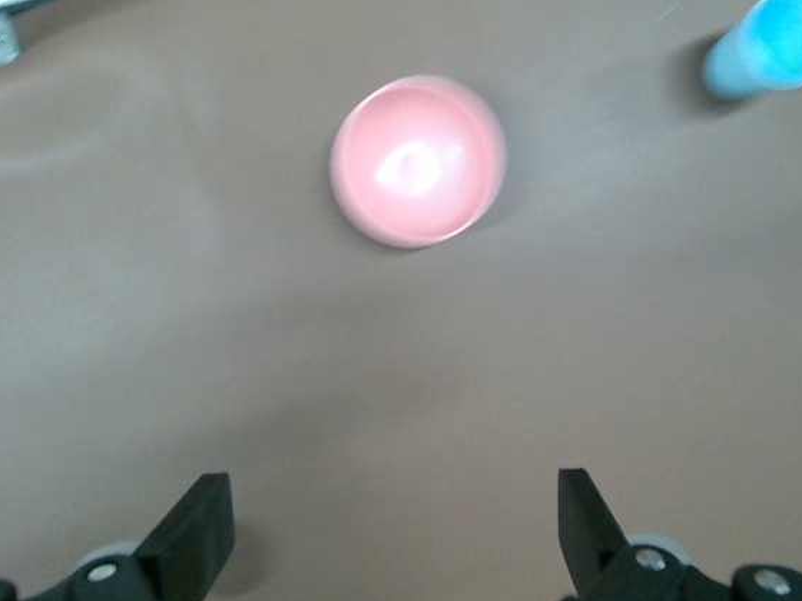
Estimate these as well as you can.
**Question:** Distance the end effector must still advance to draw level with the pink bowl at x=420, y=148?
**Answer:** 34.7 centimeters

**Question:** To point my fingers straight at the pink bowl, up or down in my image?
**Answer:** Up

